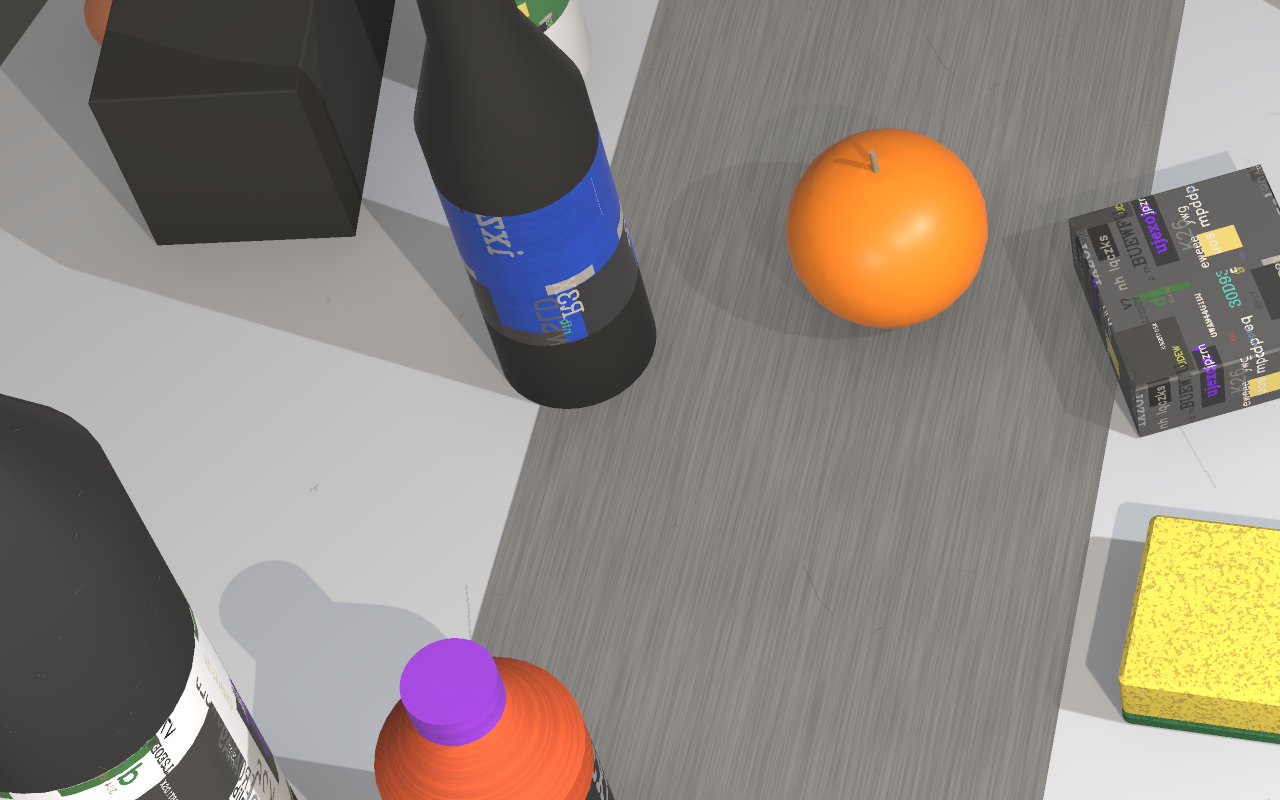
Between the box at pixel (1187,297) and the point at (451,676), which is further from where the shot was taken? the box at pixel (1187,297)
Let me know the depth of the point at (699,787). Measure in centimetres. 108.7 centimeters
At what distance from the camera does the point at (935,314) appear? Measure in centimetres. 116.3 centimeters
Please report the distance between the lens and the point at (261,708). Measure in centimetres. 113.7 centimeters
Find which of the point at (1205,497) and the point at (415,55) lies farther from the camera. the point at (415,55)
